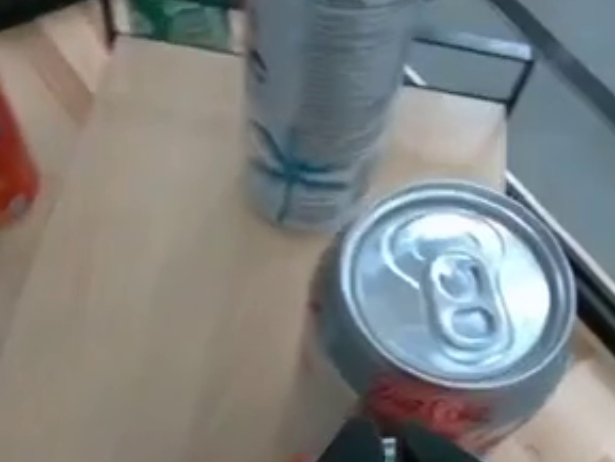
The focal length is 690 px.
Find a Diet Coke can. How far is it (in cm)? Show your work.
Pixel: (441, 303)
Endpoints: (317, 274), (567, 344)
Size in pixels = √((567 - 317)² + (344 - 274)²) = 260 px
True size ≈ 5.8 cm
Distance = focal length × true size / size in pixels = 690 × 5.8 / 260 = 15.4 cm
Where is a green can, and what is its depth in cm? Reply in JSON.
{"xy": [177, 22], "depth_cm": 40.2}
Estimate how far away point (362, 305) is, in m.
0.15
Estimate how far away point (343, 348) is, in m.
0.15
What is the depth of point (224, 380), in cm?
26.8
